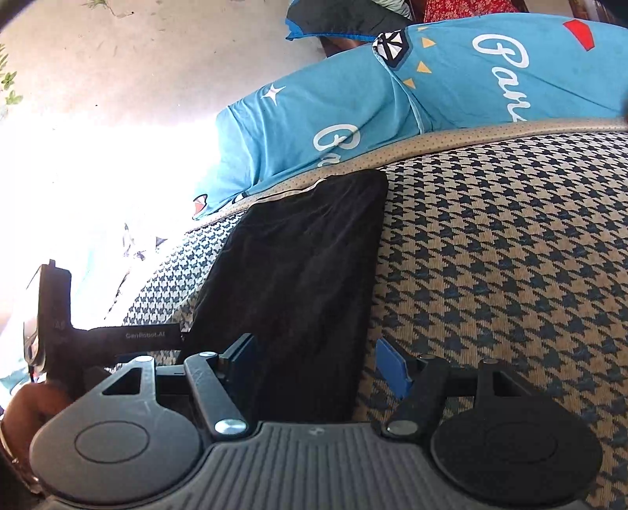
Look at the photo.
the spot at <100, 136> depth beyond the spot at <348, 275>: 39.9 cm
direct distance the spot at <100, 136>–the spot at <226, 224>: 63.5 cm
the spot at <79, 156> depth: 61.0 cm
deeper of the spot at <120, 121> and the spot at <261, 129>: The spot at <120, 121>
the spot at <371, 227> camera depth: 28.1 cm
